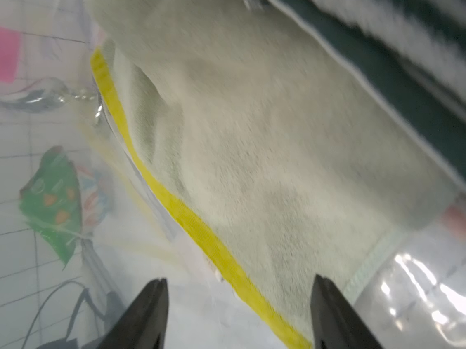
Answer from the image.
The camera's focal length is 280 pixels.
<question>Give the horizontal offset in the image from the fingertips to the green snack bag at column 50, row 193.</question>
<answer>Something like 27.2 cm to the left.</answer>
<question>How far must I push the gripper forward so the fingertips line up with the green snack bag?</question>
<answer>25.3 cm in the pointing direction.</answer>
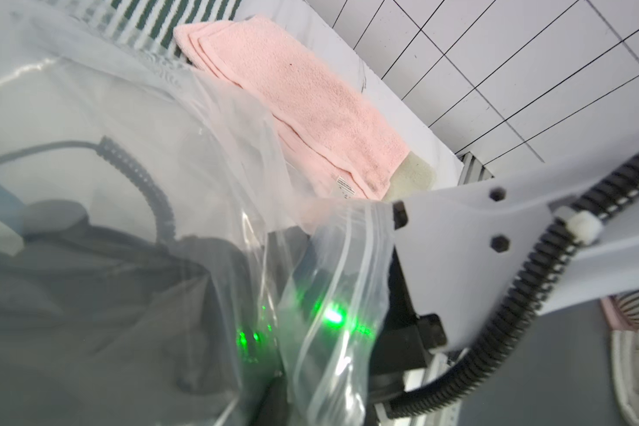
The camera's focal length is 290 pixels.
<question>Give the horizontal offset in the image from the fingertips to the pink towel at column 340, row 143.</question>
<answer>Something like 6.2 cm to the right.</answer>
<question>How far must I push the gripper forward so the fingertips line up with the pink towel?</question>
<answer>35.3 cm in the pointing direction.</answer>
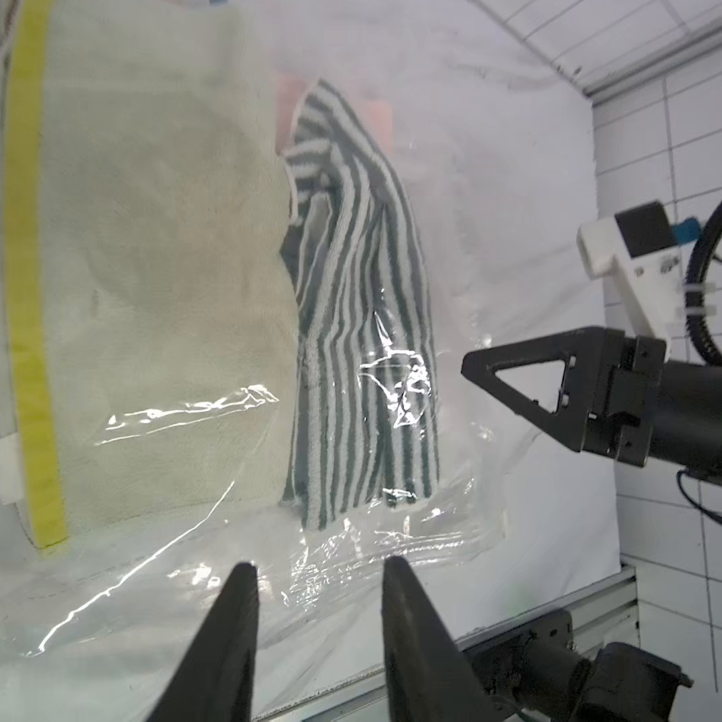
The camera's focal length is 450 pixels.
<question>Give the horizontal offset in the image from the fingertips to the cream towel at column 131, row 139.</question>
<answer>Something like 9.7 cm to the left.</answer>
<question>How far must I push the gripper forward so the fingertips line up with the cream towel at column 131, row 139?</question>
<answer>21.6 cm in the pointing direction.</answer>
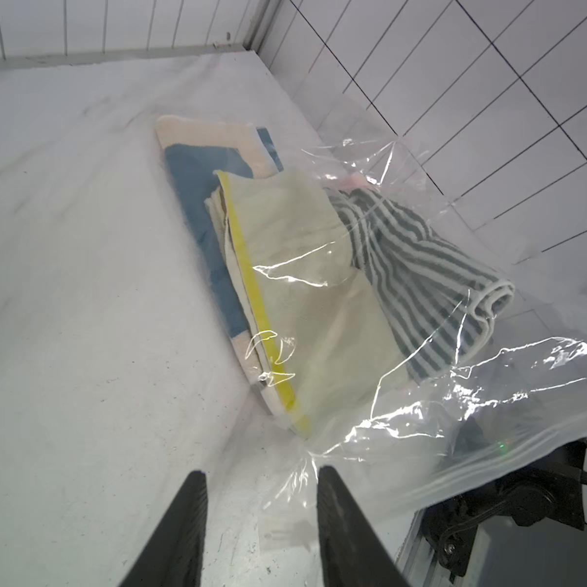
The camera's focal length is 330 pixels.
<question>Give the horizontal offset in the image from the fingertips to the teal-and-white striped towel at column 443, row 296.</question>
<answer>Something like 21.2 cm to the right.</answer>
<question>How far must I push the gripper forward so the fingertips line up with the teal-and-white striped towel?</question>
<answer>25.2 cm in the pointing direction.</answer>
